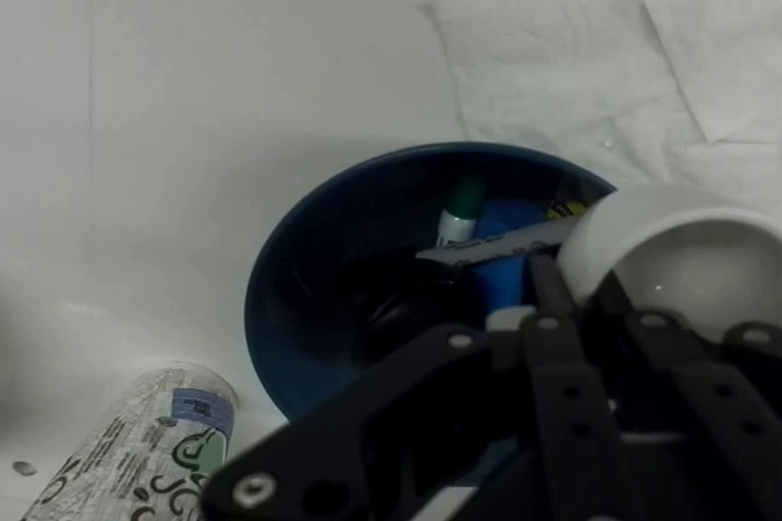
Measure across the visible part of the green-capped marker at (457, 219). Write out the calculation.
Real size ≈ 3.2 cm
Edge pixels: (450, 244), (472, 177)
Size in the image = sqrt((472 - 450)^2 + (244 - 177)^2) = 71 px
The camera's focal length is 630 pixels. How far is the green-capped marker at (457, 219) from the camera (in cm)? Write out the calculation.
Distance = focal length * real size / size in the image = 630 * 3.2 / 71 = 28.4 cm
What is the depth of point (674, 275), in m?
0.196
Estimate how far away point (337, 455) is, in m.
0.091
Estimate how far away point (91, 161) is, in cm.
28.2
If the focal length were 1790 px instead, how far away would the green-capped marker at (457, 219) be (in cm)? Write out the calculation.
Distance = focal length * real size / size in the image = 1790 * 3.2 / 71 = 80.7 cm
